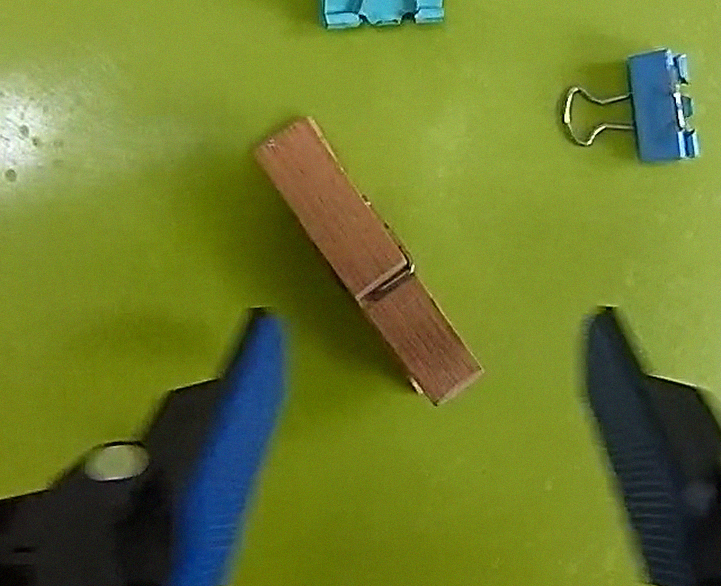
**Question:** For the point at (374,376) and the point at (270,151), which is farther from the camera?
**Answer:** The point at (374,376).

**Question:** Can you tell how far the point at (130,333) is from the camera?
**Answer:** About 0.131m.

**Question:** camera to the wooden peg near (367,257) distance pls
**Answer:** About 0.124m.

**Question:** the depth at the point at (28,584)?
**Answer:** About 0.074m.

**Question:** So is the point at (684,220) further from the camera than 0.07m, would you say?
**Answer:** Yes.

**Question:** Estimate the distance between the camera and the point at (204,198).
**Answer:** About 0.130m.

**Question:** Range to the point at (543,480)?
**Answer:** About 0.151m.

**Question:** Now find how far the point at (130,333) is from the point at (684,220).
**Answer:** About 0.126m.

